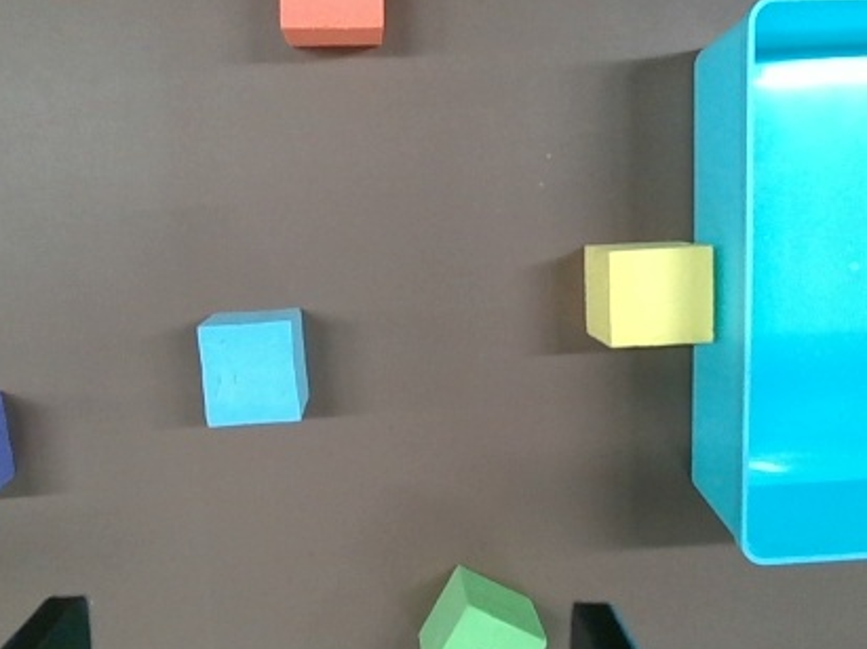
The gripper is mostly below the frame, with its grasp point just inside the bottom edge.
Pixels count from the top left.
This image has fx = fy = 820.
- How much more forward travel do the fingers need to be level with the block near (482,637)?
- 33.9 centimetres
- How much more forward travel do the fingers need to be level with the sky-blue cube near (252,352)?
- 33.4 centimetres
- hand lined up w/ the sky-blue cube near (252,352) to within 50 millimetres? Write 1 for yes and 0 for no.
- 0
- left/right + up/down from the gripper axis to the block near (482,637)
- right: 7.2 centimetres; down: 18.3 centimetres
